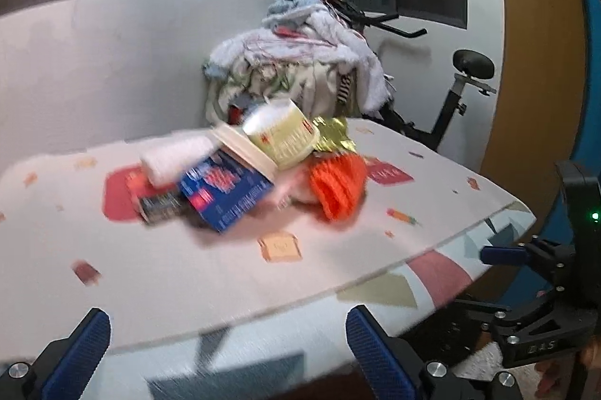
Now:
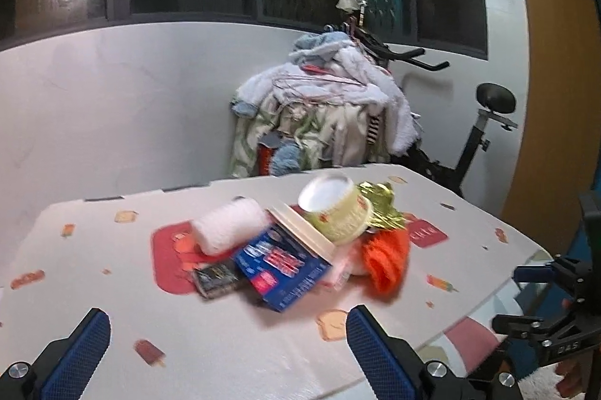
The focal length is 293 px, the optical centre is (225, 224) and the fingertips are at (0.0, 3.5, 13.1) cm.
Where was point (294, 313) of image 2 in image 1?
[235, 234]
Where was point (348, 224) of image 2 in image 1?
[291, 145]
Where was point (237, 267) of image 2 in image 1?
[180, 191]
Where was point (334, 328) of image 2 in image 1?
[277, 248]
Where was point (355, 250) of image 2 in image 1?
[302, 175]
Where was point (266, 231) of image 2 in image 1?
[209, 156]
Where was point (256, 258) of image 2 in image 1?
[197, 180]
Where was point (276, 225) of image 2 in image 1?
[219, 149]
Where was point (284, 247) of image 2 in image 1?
[223, 167]
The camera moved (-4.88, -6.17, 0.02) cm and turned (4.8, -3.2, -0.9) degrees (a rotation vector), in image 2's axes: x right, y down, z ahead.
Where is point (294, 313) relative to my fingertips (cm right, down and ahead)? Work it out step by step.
Same point in image 1: (235, 234)
Lens distortion: too large to triangulate
Estimated depth ≈ 31.5 cm
Right of the camera ≈ 7.8 cm
Down from the camera ≈ 10.1 cm
Offset = (right, down, depth) - fingertips = (7.8, 10.1, 31.5) - (0.0, 3.5, 13.1) = (7.8, 6.6, 18.4) cm
Between the fingers? no
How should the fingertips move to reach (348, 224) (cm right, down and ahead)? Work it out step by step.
Same point in image 1: (291, 145)
Lens distortion: too large to triangulate
Estimated depth ≈ 32.0 cm
Right of the camera ≈ 14.3 cm
Down from the camera ≈ 0.0 cm
Offset = (right, down, depth) - fingertips = (14.3, 0.0, 32.0) - (0.0, 3.5, 13.1) = (14.3, -3.5, 18.9) cm
Between the fingers? no
